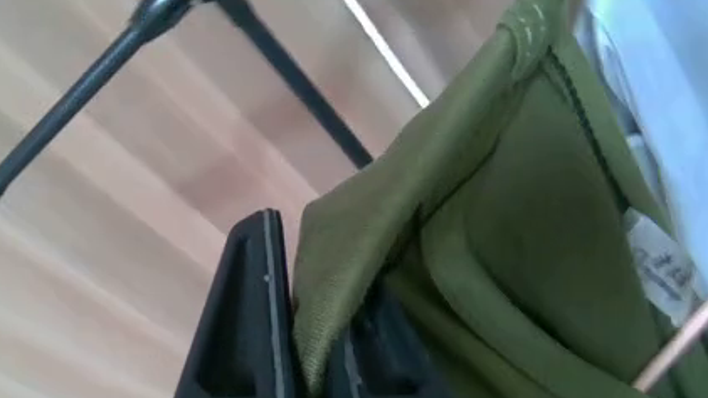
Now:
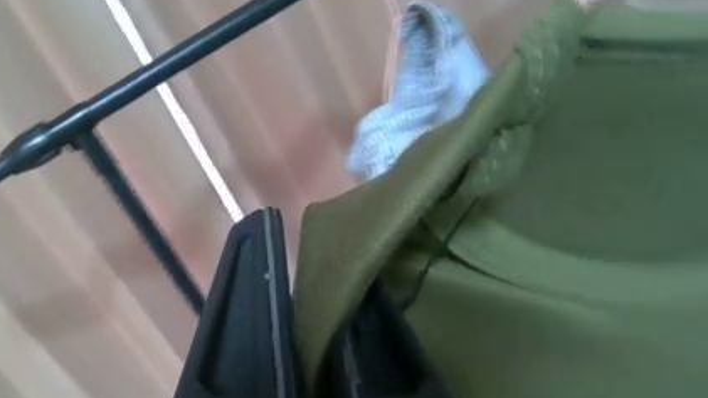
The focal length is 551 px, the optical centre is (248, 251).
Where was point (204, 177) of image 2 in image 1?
[346, 10]
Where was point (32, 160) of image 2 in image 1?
[163, 21]
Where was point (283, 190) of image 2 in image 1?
[437, 11]
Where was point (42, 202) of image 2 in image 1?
[180, 70]
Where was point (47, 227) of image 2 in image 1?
[189, 96]
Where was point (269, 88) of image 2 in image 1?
out of view
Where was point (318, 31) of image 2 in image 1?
out of view
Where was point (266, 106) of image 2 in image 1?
out of view
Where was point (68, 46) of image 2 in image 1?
out of view
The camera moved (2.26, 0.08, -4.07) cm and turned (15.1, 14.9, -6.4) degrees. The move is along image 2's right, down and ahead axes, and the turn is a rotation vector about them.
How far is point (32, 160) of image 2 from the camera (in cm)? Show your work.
In image 1: (163, 21)
Lens distortion: small
Corrected for the turn = (163, 21) rotated by (-15.1, -14.9, 6.4) degrees = (38, 153)
Disparity in y = 153 - 160 = -7 px, too small to triangulate
Depth by eye ~ 50.2 cm
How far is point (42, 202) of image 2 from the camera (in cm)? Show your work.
In image 1: (180, 70)
Lens distortion: small
Corrected for the turn = (180, 70) rotated by (-15.1, -14.9, 6.4) degrees = (47, 201)
Disparity in x = 47 - 42 = 5 px, too small to triangulate
Depth by eye ~ 81.3 cm
